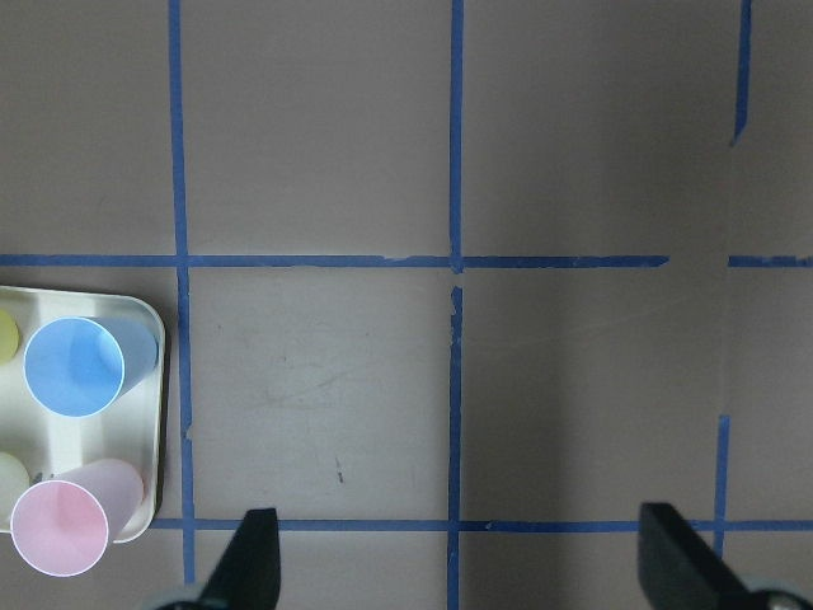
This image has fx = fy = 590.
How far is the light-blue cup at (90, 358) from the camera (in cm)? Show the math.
Actual size ≈ 8.1 cm
Edge pixels: (90, 318), (90, 414)
Size in the image = 414 - 318 = 96 px
Depth = focal length · actual size / size in the image = 590 · 8.1 / 96 = 49.8 cm
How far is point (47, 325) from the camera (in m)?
0.437
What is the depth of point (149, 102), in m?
0.505
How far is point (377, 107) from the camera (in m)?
0.504
